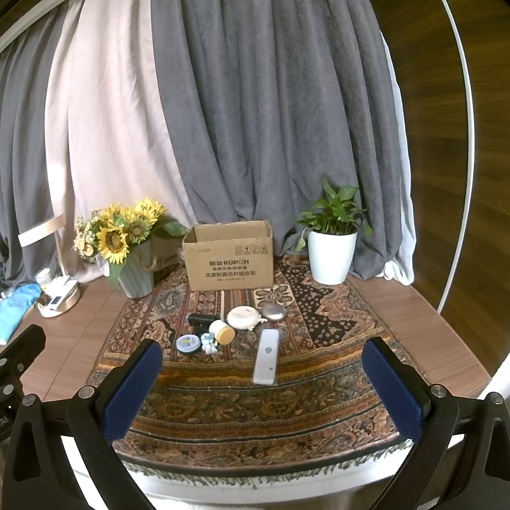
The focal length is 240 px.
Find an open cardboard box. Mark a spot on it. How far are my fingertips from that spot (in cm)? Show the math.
Where the fingertips would meet: at (263, 336), depth ≈ 12.9 cm
Open cardboard box: at (229, 259), depth ≈ 60.9 cm
Forward = object depth − fingertip depth = 60.9 − 12.9 = 48.0 cm
Right of the fingertips ≈ -8.2 cm
Down from the fingertips ≈ -6.3 cm
Straight-line distance = √(forward² + right² + down²) = √(48.0² + (-8.2)² + (-6.3)²) = 49.1 cm
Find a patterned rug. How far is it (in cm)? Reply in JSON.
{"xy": [218, 404], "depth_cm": 34.4}
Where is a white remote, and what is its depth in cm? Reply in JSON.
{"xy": [267, 356], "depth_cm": 42.7}
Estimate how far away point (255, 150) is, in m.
0.633
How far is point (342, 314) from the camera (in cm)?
53.8
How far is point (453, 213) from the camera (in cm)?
42.6
